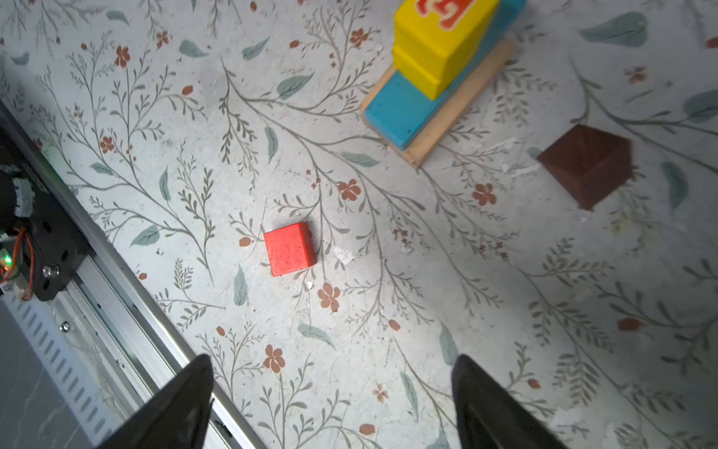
Which object, the red cube @ column 290, row 249 or point column 137, row 166, has more distance to the camera?
=> Point column 137, row 166.
How far away does the table @ column 379, row 291 sit from the point where this was shot? Use millimeters.
=> 195 mm.
Find the distance between point column 21, row 109 and the camera. Use millimeters.
=> 251 mm.
From the camera, how far is point column 181, row 274? Use millimeters.
=> 220 mm.
Does point column 625, row 187 or point column 151, row 80 sit farther from the camera?
=> Point column 151, row 80.
